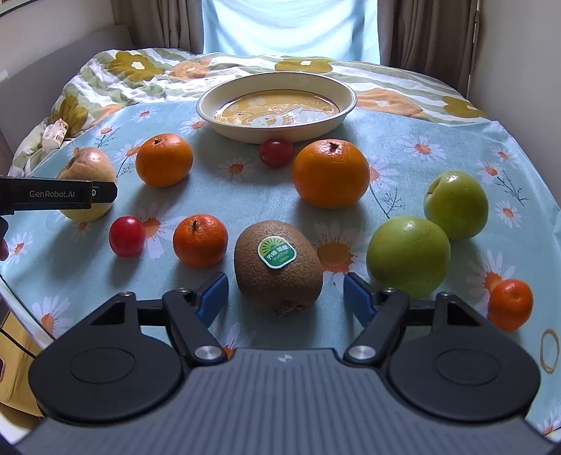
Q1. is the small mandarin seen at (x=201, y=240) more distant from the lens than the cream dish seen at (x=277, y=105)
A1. No.

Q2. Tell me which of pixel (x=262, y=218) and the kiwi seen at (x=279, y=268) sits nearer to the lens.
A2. The kiwi seen at (x=279, y=268).

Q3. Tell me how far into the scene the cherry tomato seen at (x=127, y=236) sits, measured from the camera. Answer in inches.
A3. Approx. 6.8 in.

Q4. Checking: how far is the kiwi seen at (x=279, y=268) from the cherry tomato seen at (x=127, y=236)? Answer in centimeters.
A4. Approx. 12.2 cm.

